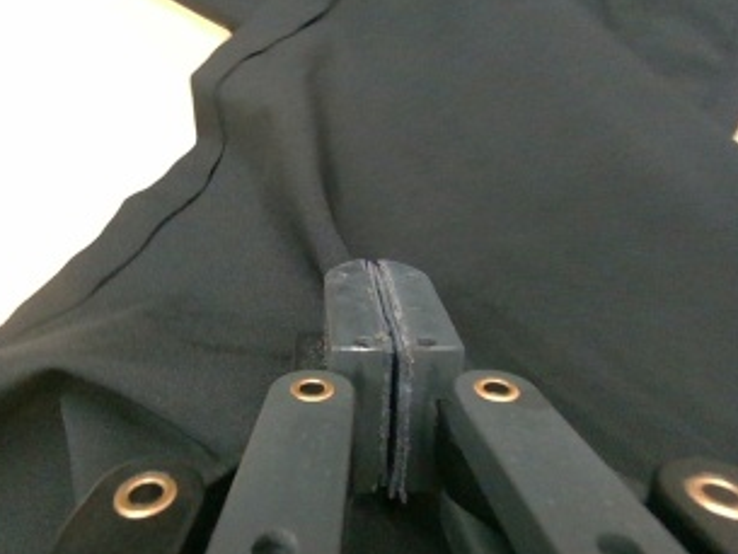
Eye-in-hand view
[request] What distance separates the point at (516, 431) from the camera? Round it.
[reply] approximately 7 cm
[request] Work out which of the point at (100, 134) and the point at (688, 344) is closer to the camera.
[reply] the point at (688, 344)
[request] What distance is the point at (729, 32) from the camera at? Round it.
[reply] approximately 20 cm
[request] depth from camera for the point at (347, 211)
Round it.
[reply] approximately 17 cm
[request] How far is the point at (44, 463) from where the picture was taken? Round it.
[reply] approximately 13 cm
